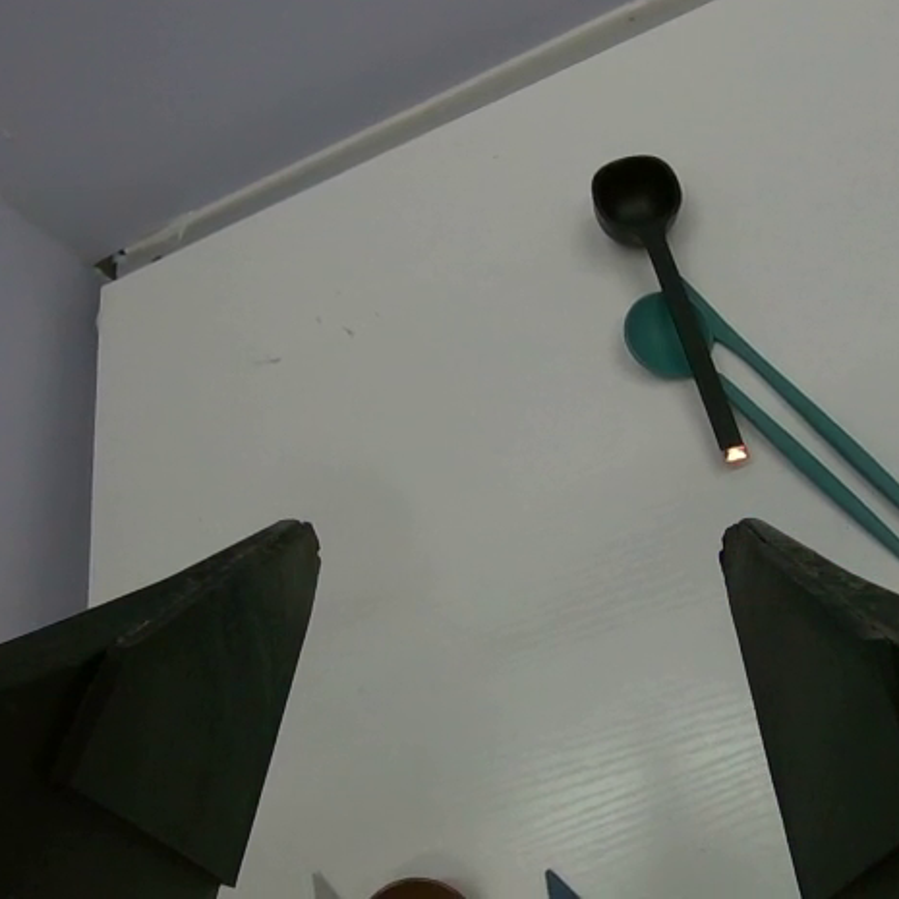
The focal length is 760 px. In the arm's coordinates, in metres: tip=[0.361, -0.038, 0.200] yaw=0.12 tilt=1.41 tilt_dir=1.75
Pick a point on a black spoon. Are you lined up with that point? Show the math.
Black spoon: at (666, 290)
Spot straight below the gripper: (675, 701)
Offset right in the image ≈ 0.016 m
Offset up in the image ≈ 0.188 m
Image right, in the arm's axes = (cos(yaw), sin(yaw)) = (cos(0.12), sin(0.12)) = (0.993, 0.120)
Image up, in the arm's axes = (-sin(yaw), cos(yaw)) = (-0.120, 0.993)
Move = offset right × image right + offset up × image up = 0.016 × (0.993, 0.120) + 0.188 × (-0.120, 0.993) = (-0.007, 0.189) m
New position = tip + move = (0.361, -0.038) + (-0.007, 0.189) = (0.354, 0.151) m
Length of the move = √((-0.007)² + 0.189²) = 0.189 m
Lined up (within 0.02 m)? 0.189 ≥ 0.02, so no
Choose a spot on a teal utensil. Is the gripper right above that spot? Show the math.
Teal utensil: at (811, 466)
Spot straight below the gripper: (675, 701)
Offset right in the image ≈ 0.068 m
Offset up in the image ≈ 0.093 m
Image right, in the arm's axes = (cos(yaw), sin(yaw)) = (cos(0.12), sin(0.12)) = (0.993, 0.120)
Image up, in the arm's axes = (-sin(yaw), cos(yaw)) = (-0.120, 0.993)
Move = offset right × image right + offset up × image up = 0.068 × (0.993, 0.120) + 0.093 × (-0.120, 0.993) = (0.056, 0.101) m
New position = tip + move = (0.361, -0.038) + (0.056, 0.101) = (0.417, 0.063) m
Length of the move = √(0.056² + 0.101²) = 0.115 m
Lined up (within 0.02 m)? 0.115 ≥ 0.02, so no
